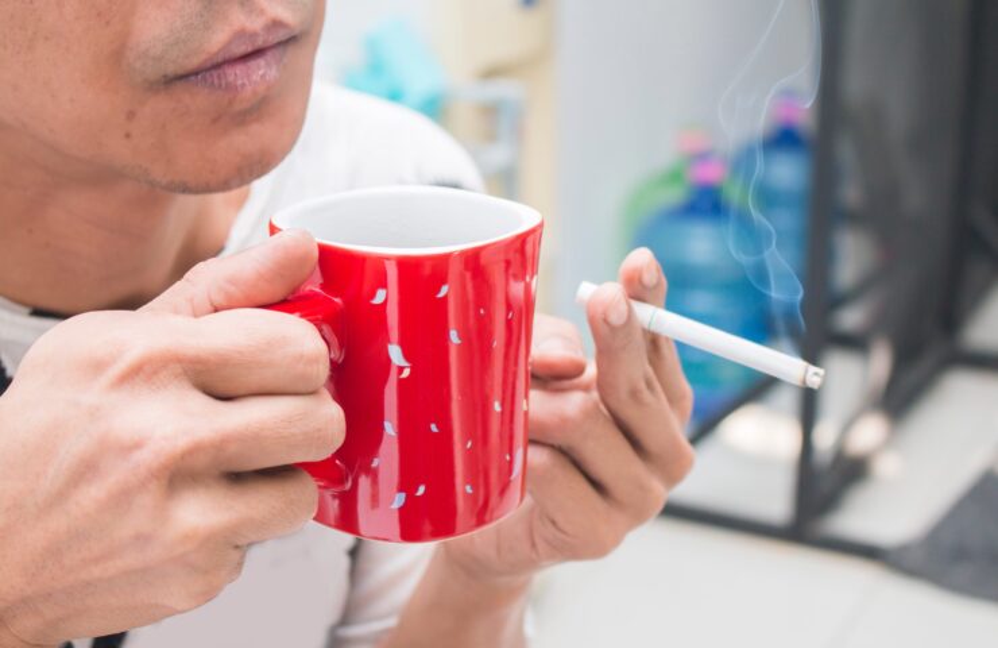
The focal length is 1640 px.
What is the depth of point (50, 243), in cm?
61.5
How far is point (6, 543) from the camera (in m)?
0.45
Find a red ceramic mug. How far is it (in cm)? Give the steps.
Position in the image: (422, 357)
Edge pixels: (417, 186), (428, 540)
Apparent size = sqrt((428 - 417)^2 + (540 - 186)^2) = 354 px
Actual size: about 10.2 cm
Distance = focal length * actual size / apparent size = 1640 * 10.2 / 354 = 47.3 cm
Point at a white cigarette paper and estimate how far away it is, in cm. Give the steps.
Position in the image: (722, 344)
Edge pixels: (579, 290), (822, 382)
Apparent size = sqrt((822 - 579)^2 + (382 - 290)^2) = 260 px
Actual size: about 8.1 cm
Distance = focal length * actual size / apparent size = 1640 * 8.1 / 260 = 51.1 cm
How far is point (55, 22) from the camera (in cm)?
51.7
